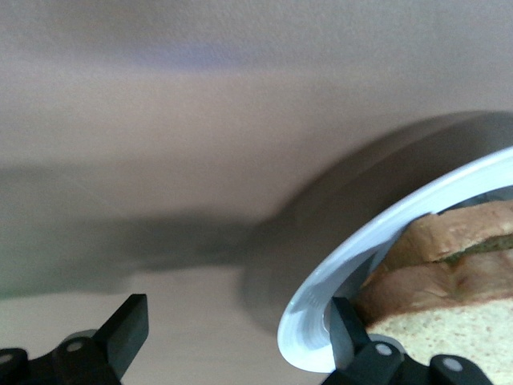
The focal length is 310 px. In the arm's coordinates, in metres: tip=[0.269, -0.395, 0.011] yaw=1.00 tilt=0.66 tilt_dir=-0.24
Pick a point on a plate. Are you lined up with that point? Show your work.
Plate: pixel (303, 334)
Where the gripper would land, going straight down: (231, 278)
Error right in the image ~ 0.037 m
Error up in the image ~ -0.034 m
Image right, in the arm's axes = (cos(yaw), sin(yaw)) = (cos(1.00), sin(1.00)) = (0.540, 0.841)
Image up, in the arm's axes = (-sin(yaw), cos(yaw)) = (-0.841, 0.540)
Move = error right * image right + error up * image up = 0.037 * (0.540, 0.841) + (-0.034) * (-0.841, 0.540) = (0.049, 0.013) m
New position = tip + move = (0.269, -0.395) + (0.049, 0.013) = (0.318, -0.382) m
Distance to move = sqrt(0.049**2 + 0.013**2) = 0.051 m
Lined up (within 0.02 m)? 0.051 >= 0.02, so no
